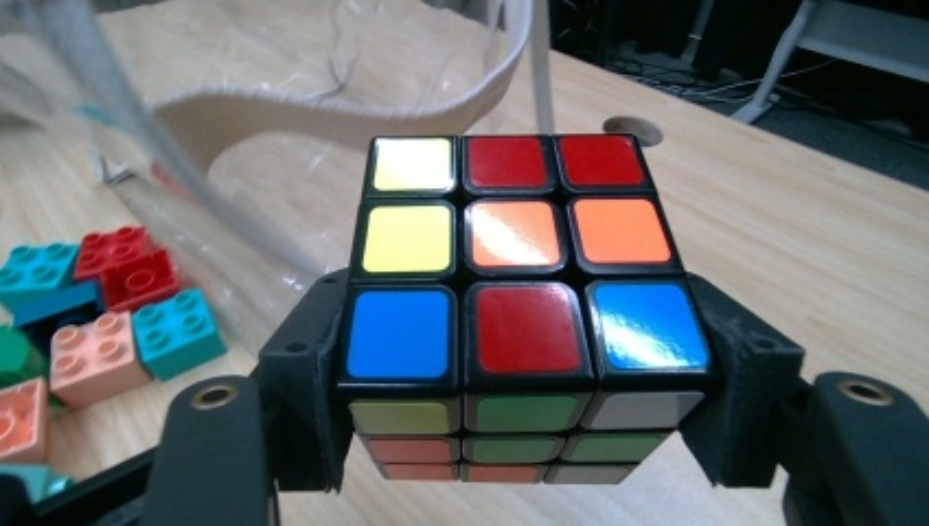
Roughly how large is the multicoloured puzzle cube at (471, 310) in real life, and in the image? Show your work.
Actual size ≈ 5.5 cm
Endpoints: (345, 310), (693, 310)
Size in the image = 693 − 345 = 348 px
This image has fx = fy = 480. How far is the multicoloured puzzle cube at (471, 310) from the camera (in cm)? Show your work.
Distance = focal length × actual size ÷ size in the image = 480 × 5.5 ÷ 348 = 7.6 cm
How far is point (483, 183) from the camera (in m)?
0.090
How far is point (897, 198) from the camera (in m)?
0.343
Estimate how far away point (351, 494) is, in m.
0.193
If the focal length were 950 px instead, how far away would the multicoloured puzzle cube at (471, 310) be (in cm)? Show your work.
Distance = focal length × actual size ÷ size in the image = 950 × 5.5 ÷ 348 = 15.0 cm
